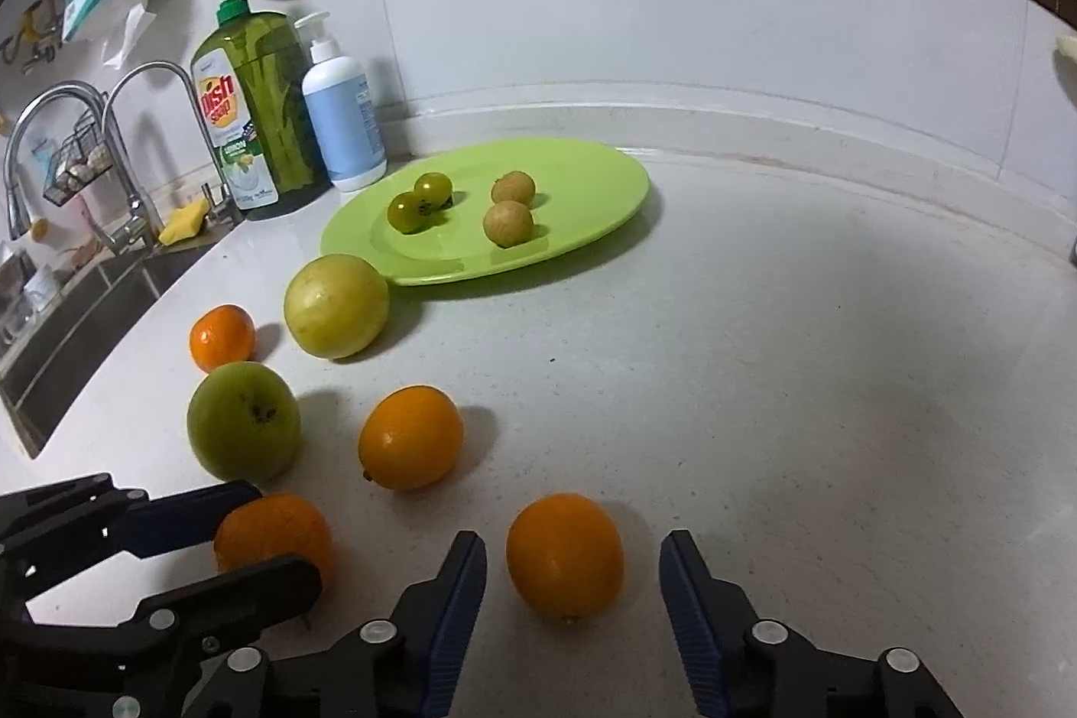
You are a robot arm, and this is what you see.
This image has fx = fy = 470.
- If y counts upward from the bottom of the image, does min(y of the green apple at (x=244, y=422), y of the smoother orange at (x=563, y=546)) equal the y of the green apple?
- no
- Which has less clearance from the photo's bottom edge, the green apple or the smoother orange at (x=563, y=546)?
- the smoother orange
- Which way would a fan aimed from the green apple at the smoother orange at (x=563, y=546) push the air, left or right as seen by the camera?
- right
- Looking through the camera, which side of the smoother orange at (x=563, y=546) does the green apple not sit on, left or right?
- right
